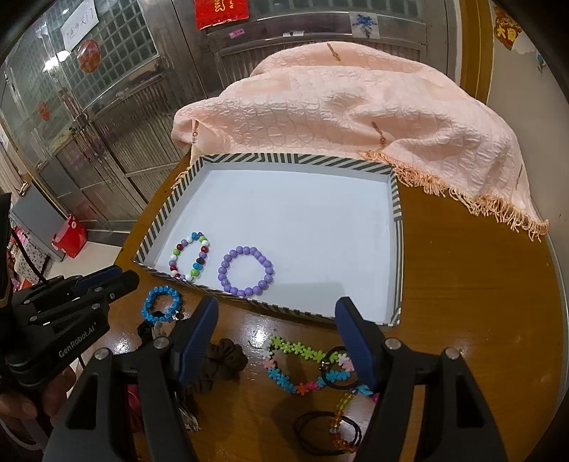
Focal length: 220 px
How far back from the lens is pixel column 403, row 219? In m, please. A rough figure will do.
About 0.26 meters.
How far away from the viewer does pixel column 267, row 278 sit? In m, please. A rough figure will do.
About 0.24 meters.
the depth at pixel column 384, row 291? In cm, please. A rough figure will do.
About 21 centimeters.
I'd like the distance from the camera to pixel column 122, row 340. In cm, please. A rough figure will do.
About 23 centimeters.
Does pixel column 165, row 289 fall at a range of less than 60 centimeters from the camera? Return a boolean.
True
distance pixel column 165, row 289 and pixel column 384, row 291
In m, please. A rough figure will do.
About 0.27 meters.
